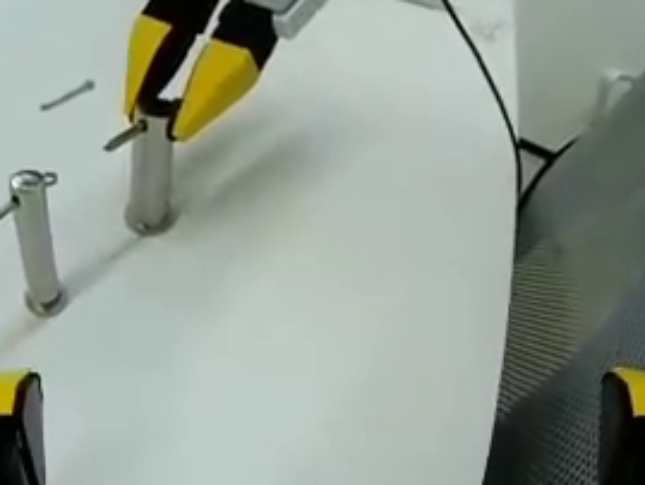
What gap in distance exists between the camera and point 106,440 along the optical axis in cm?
15.9

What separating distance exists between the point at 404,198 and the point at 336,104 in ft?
0.424

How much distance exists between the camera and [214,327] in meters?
0.212

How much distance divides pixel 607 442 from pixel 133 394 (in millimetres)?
157

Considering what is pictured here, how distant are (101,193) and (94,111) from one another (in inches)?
3.64

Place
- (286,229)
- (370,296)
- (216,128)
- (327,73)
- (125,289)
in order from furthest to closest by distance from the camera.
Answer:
(327,73), (216,128), (286,229), (370,296), (125,289)

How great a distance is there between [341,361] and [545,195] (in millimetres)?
219

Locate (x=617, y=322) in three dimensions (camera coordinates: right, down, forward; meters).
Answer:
(0.150, 0.047, 0.227)

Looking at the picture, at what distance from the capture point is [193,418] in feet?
0.579

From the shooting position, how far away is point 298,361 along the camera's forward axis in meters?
0.211

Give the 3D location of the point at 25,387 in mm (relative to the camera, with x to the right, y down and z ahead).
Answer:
(-63, 34, 94)

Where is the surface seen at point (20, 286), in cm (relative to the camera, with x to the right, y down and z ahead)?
(-13.1, 2.4, 19.4)

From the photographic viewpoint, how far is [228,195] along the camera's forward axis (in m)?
0.282

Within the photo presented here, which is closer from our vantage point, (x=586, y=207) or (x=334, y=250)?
(x=334, y=250)

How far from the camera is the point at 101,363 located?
181mm

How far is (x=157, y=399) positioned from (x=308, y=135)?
232 millimetres

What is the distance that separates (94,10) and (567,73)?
2.232 meters

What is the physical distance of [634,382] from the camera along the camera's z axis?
0.320ft

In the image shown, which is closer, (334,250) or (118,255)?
(118,255)

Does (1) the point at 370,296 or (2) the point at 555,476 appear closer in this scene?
(2) the point at 555,476

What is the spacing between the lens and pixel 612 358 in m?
0.216

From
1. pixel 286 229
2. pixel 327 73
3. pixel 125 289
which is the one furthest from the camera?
pixel 327 73

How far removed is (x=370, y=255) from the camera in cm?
27.5
